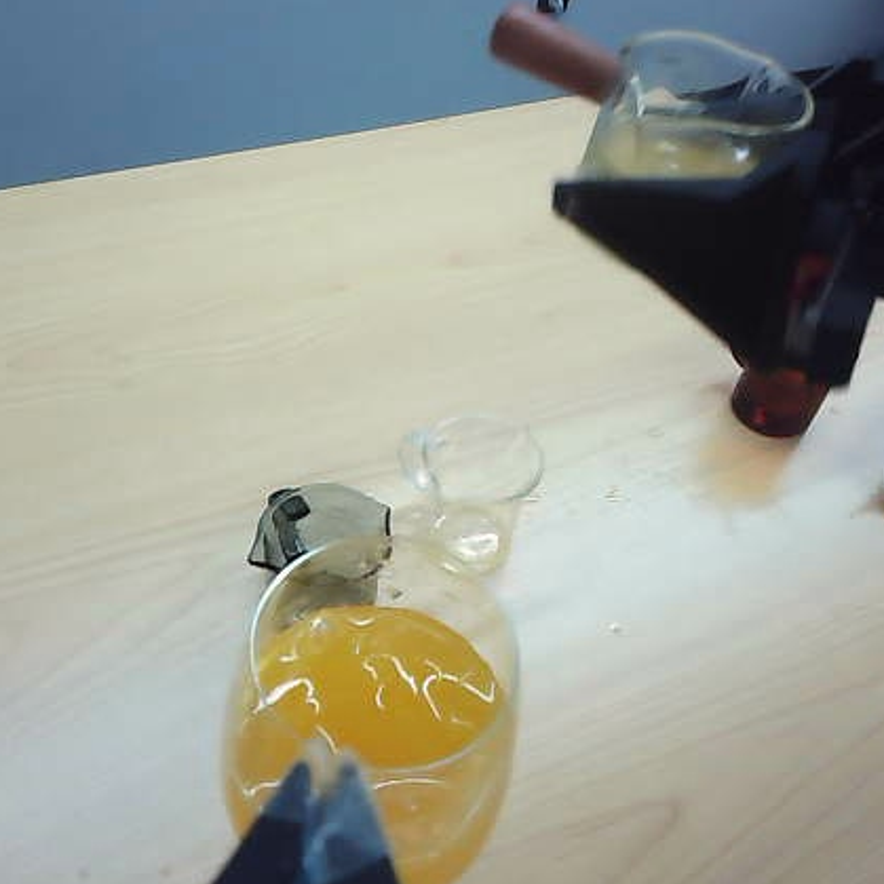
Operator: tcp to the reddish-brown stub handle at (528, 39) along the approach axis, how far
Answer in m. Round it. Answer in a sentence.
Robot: Only counting the approach direction, the reddish-brown stub handle at (528, 39) is forward of the fingertip plane by 0.27 m.
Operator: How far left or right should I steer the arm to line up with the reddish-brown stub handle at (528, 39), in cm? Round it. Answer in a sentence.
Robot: Centering the tool tip on the reddish-brown stub handle at (528, 39) calls for a sideways translation of 4 cm right.
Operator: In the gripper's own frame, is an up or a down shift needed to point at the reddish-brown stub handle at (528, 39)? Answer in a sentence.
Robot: In the gripper frame, the vertical direction toward the reddish-brown stub handle at (528, 39) is up.
